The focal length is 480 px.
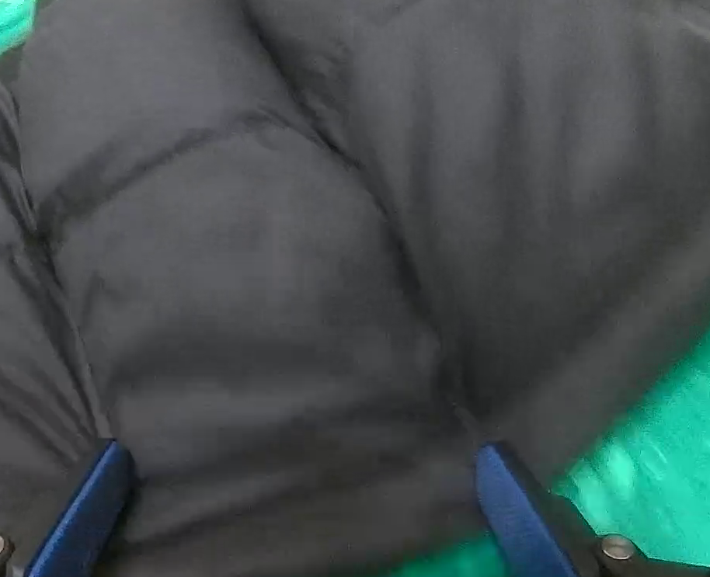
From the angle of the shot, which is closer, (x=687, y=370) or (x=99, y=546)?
(x=99, y=546)

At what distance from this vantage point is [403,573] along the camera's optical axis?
9.2 centimetres

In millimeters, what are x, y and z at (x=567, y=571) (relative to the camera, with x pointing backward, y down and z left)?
(-64, 46, -37)

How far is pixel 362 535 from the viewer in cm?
9.4

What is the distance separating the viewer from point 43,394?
104 mm

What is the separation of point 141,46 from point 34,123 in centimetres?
4.5

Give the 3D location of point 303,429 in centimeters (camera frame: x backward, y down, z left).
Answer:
(-10.0, 3.0, 1.1)

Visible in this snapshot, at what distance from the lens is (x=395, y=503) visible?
10.0 cm

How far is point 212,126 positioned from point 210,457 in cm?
8.2

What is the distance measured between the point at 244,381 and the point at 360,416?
0.087ft

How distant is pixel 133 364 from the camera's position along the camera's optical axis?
0.104m

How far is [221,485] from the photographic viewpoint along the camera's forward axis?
9.6cm

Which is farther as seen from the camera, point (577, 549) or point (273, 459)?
point (273, 459)

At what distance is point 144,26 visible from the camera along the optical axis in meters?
0.126

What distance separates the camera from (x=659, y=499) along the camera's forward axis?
93 millimetres

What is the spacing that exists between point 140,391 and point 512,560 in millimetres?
91

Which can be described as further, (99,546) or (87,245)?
(87,245)

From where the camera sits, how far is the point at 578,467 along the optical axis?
0.335 ft

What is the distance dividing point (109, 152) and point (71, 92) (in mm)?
34

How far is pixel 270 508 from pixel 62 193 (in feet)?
0.337

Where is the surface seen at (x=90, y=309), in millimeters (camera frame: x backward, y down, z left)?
(-112, 5, 69)
